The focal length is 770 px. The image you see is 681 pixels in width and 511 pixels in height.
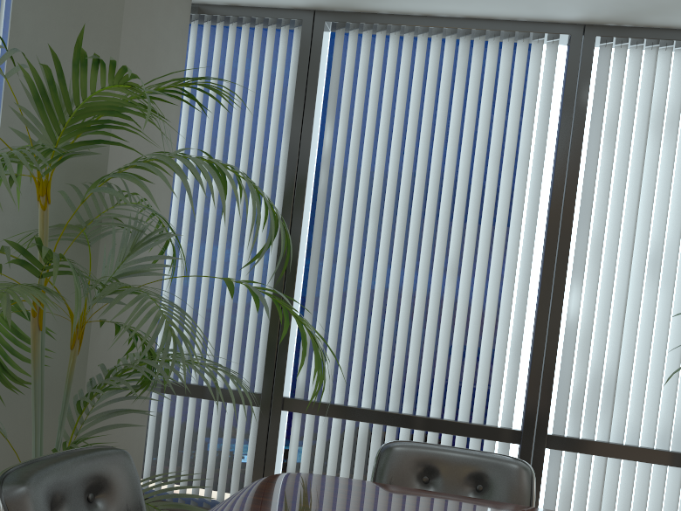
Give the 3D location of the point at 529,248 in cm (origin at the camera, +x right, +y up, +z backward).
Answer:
(107, 4, -437)

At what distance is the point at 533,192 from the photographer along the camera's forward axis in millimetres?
4390

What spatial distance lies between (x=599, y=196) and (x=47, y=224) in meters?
2.90

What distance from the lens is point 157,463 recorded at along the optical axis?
186 inches

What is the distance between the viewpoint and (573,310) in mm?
4311

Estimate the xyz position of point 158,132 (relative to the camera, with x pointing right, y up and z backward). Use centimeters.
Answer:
(-101, 68, -436)

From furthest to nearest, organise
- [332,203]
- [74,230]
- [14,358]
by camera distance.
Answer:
1. [332,203]
2. [14,358]
3. [74,230]

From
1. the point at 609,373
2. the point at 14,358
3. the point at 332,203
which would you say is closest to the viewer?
the point at 14,358

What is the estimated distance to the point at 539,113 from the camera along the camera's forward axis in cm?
443

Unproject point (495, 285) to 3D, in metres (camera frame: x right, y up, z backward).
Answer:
(0.89, -0.17, -4.39)

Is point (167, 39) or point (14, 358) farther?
point (167, 39)

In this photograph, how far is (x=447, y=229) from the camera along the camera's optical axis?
4.44 m

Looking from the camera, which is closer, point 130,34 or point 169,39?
point 130,34

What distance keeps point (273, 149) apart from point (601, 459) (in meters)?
2.61

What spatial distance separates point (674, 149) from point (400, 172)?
1515mm

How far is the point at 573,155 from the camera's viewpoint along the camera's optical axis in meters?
4.26

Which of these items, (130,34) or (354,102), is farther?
(354,102)

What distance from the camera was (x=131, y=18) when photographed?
12.9ft

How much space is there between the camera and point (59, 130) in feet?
9.87

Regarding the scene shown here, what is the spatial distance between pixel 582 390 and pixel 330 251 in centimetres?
165

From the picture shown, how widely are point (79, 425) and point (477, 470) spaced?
199 centimetres

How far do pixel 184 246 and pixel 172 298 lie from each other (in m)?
0.34

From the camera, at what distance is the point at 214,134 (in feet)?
15.8
